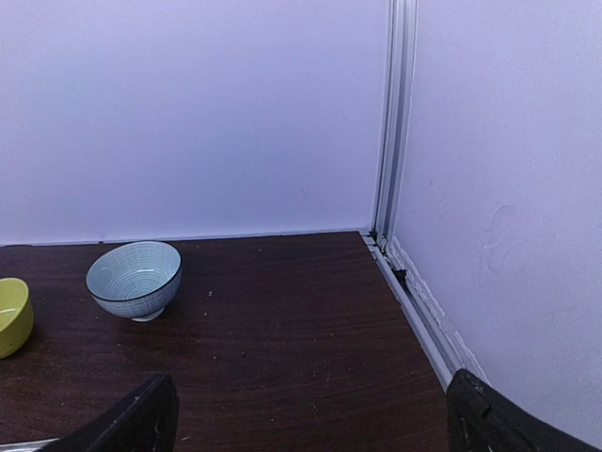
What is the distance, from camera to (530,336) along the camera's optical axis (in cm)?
22.2

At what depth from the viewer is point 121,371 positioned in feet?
0.82

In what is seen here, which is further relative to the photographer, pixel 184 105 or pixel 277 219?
pixel 277 219

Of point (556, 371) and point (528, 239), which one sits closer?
point (556, 371)

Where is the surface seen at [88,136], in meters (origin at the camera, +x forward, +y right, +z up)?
(0.400, -0.333, 0.135)

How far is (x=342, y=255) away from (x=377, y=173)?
149 mm

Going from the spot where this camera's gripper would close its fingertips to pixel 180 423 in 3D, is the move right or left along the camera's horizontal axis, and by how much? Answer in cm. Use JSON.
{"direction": "left", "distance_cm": 10.5}

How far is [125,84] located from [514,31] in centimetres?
48.0

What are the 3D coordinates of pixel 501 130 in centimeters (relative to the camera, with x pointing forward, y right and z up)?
(25.3, 18.5, 8.8)

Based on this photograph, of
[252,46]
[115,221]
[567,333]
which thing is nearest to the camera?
[567,333]

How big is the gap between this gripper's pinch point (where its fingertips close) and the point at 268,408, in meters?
0.18

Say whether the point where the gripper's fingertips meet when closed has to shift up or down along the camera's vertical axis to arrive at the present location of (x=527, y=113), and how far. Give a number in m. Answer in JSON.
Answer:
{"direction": "up", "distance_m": 0.149}

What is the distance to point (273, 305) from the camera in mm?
352

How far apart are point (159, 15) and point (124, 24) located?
5.4cm

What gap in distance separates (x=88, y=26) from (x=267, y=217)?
417mm

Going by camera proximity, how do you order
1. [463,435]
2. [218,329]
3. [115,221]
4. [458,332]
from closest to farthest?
[463,435] < [218,329] < [458,332] < [115,221]

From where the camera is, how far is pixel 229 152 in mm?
451

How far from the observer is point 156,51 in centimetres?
36.7

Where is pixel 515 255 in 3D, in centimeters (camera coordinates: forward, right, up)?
(24.8, 19.3, -2.9)

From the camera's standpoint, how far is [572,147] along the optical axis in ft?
0.58

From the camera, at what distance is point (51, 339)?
0.27 m

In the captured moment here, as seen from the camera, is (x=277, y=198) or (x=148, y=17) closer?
(x=148, y=17)

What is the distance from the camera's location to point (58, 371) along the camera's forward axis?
0.763ft

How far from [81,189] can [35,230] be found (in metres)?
0.15

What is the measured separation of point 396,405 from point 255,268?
247 millimetres

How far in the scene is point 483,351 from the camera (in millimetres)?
288

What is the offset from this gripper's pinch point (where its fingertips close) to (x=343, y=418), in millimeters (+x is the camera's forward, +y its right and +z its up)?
(136, 30, -105)
